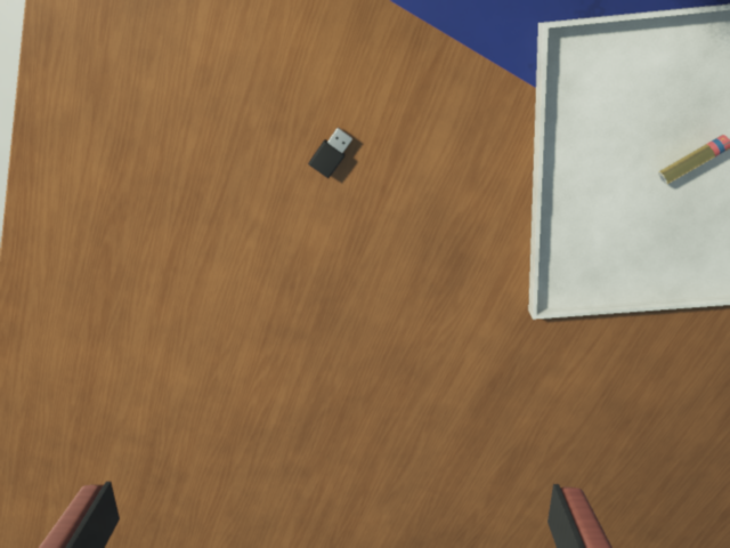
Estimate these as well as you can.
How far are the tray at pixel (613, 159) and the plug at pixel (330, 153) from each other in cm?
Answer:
Straight line: 19.0 centimeters.
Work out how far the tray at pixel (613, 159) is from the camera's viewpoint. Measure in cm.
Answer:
Its depth is about 38.0 centimeters.
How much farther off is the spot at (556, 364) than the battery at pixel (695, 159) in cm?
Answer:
My estimate is 8.5 centimeters.
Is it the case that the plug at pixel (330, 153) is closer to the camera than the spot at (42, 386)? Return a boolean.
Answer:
true
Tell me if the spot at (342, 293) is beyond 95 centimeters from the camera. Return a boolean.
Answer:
false
